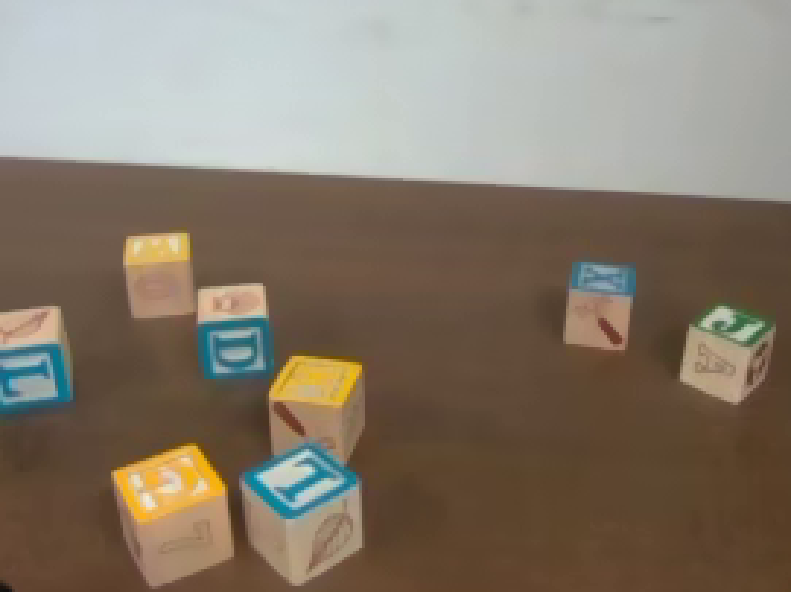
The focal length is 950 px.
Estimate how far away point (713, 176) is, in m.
0.630
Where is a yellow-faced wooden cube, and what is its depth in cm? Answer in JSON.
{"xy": [167, 488], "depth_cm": 32.0}
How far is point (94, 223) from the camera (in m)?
0.564
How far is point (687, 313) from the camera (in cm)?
50.0
